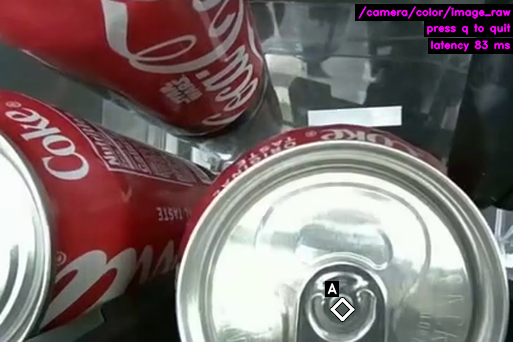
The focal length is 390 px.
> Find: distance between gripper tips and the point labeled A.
The fingertips are 1.6 inches from the point labeled A.
